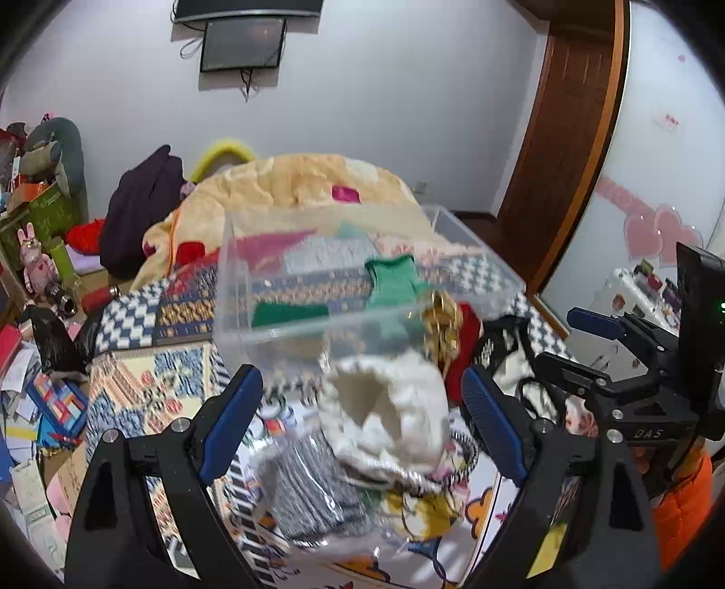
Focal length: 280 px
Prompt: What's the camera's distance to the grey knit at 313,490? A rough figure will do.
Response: around 13 cm

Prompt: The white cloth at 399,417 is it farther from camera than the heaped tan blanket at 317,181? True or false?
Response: false

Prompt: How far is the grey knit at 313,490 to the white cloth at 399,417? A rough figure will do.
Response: around 7 cm

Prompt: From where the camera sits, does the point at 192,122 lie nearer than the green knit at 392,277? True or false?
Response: false

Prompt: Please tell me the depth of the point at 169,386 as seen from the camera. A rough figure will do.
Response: around 19 cm

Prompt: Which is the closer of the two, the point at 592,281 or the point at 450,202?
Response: the point at 592,281

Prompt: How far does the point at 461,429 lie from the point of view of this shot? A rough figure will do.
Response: around 20 cm

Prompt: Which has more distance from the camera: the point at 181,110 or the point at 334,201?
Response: the point at 181,110

